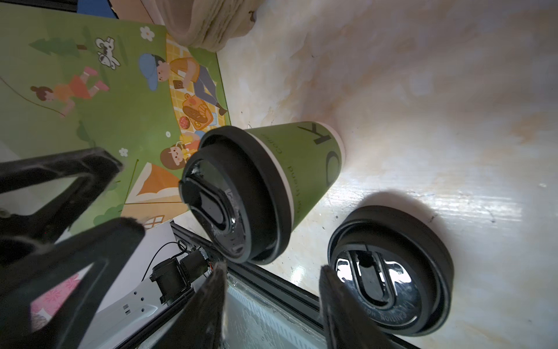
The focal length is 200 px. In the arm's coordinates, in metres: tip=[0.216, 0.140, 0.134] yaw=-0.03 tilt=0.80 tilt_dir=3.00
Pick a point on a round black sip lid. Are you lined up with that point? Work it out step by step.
Round black sip lid: pixel (229, 188)
Where the gripper would land if lowered straight down: (367, 185)
Gap right in the image ≈ -0.032 m
Gap up in the image ≈ 0.033 m
Image right, in the arm's axes = (cos(yaw), sin(yaw)) = (cos(-0.03), sin(-0.03)) = (1.000, -0.030)
Image up, in the arm's axes = (-sin(yaw), cos(yaw)) = (0.030, 1.000)
Move = gap right · image right + gap up · image up = -0.032 · (1.000, -0.030) + 0.033 · (0.030, 1.000) = (-0.031, 0.034) m
New position = tip + move = (0.216, 0.140) + (-0.031, 0.034) = (0.185, 0.174) m
Distance to move = √((-0.031)² + 0.034²) = 0.046 m
Lined up (within 0.02 m)? 0.046 ≥ 0.02, so no
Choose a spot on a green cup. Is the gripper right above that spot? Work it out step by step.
Green cup: pixel (258, 176)
Where the gripper would land if lowered straight down: (367, 185)
Gap right in the image ≈ -0.022 m
Gap up in the image ≈ 0.038 m
Image right, in the arm's axes = (cos(yaw), sin(yaw)) = (cos(-0.03), sin(-0.03)) = (1.000, -0.030)
Image up, in the arm's axes = (-sin(yaw), cos(yaw)) = (0.030, 1.000)
Move = gap right · image right + gap up · image up = -0.022 · (1.000, -0.030) + 0.038 · (0.030, 1.000) = (-0.021, 0.039) m
New position = tip + move = (0.216, 0.140) + (-0.021, 0.039) = (0.195, 0.179) m
Distance to move = √((-0.021)² + 0.039²) = 0.044 m
Lined up (within 0.02 m)? 0.044 ≥ 0.02, so no
